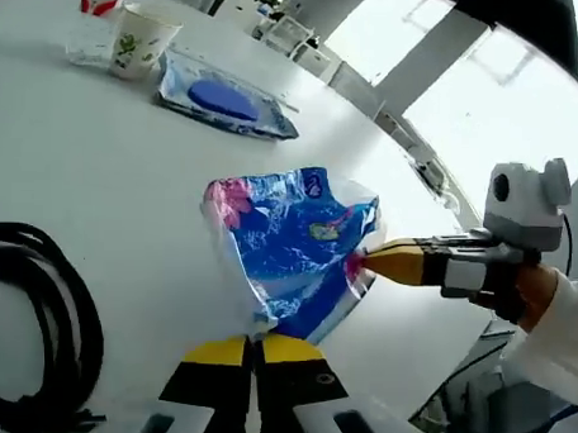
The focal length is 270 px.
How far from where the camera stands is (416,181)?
44.08 inches

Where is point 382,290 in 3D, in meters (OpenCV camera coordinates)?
(0.123, 0.095, 0.325)

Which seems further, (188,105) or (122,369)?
(188,105)

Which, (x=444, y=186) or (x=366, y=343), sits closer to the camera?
(x=366, y=343)

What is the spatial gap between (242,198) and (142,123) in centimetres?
14.4

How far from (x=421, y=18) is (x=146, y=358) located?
4.082m

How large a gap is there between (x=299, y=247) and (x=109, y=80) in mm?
270

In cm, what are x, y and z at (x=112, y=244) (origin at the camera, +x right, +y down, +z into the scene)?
(-10.9, 1.8, 13.9)

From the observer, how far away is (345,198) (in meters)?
0.203

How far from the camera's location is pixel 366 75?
3.105m

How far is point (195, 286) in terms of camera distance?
0.164 metres

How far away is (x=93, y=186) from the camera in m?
0.149

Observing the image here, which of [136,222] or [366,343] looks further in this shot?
[366,343]

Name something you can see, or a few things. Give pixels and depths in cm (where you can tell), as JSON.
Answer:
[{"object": "water bottle", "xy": [100, 12]}, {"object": "coiled black cable", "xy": [12, 320]}, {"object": "paper cup", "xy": [142, 39], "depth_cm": 20.8}, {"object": "blue flowered plastic packet", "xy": [290, 247], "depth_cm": 15.8}]

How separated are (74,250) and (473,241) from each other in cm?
29.6

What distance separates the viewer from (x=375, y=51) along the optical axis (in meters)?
3.045

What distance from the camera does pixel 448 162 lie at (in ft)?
7.318

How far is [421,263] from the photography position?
0.584 ft
